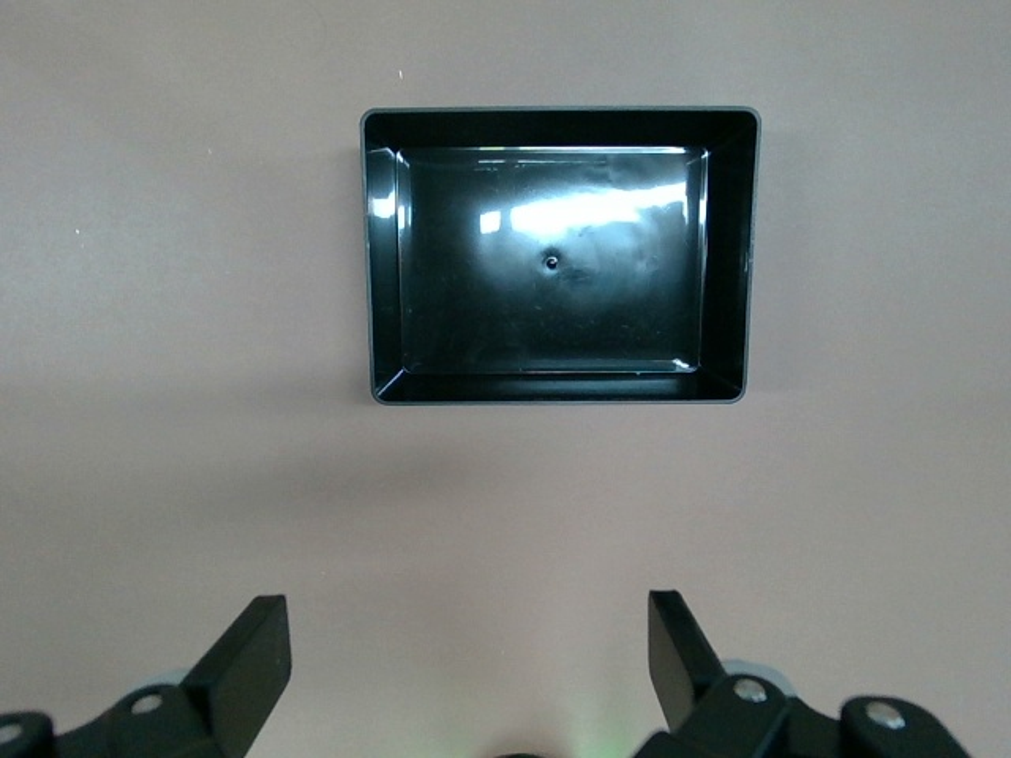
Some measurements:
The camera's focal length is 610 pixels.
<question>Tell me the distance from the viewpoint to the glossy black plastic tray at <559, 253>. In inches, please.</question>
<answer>About 23.5 inches.</answer>
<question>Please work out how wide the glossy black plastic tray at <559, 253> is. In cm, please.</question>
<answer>33.0 centimeters or so.</answer>
